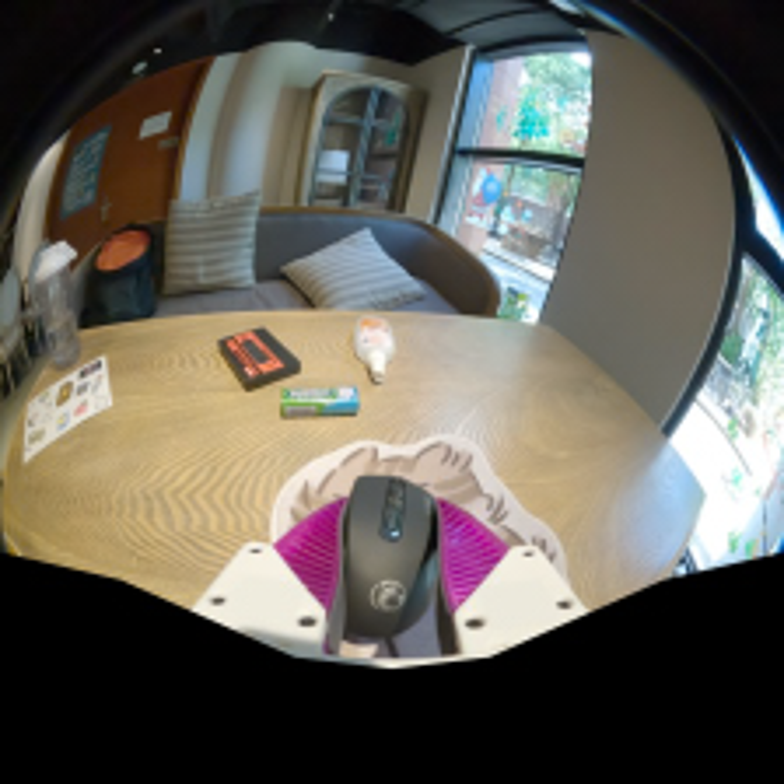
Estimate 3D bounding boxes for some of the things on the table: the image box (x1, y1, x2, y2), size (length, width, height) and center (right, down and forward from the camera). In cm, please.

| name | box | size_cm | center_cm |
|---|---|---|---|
| green blue box | [280, 385, 360, 416] | [8.9, 2.5, 2.2] | [-8.0, 1.3, 33.4] |

